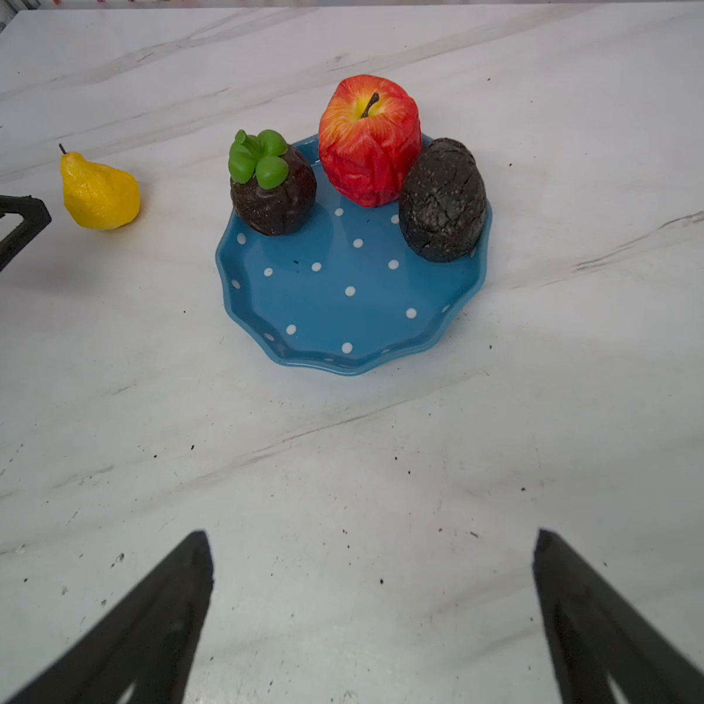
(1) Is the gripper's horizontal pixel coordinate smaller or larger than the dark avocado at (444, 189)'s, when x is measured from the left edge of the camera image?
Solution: smaller
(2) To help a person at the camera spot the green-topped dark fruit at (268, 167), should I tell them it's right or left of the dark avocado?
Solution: left
